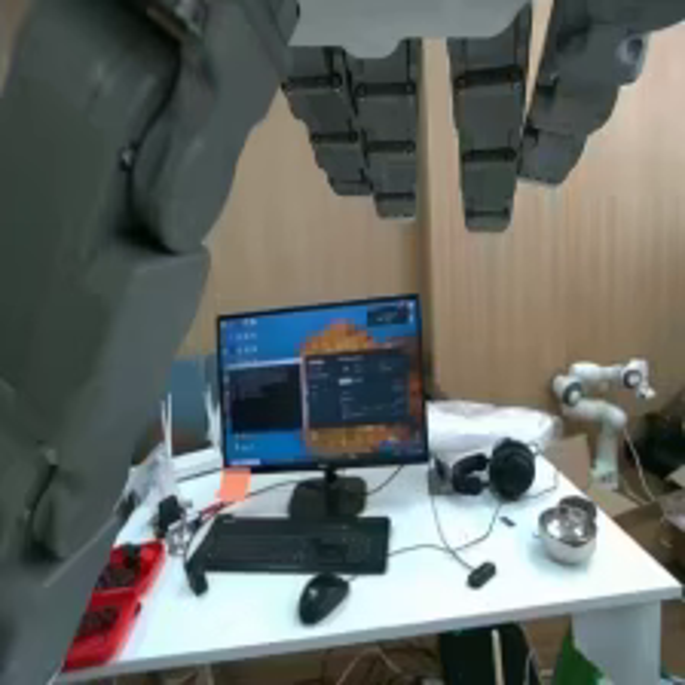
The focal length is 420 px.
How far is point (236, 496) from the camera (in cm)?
107.3
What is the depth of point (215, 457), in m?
1.427
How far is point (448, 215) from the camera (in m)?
2.480
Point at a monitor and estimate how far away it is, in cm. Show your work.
Position in the image: (328, 389)
Endpoints: (220, 400), (422, 387)
Size in pixels = √((422 − 220)² + (400 − 387)²) = 202 px
True size ≈ 53.4 cm
Distance from the camera = focal length × true size ÷ size in pixels = 420 × 53.4 ÷ 202 = 111.0 cm
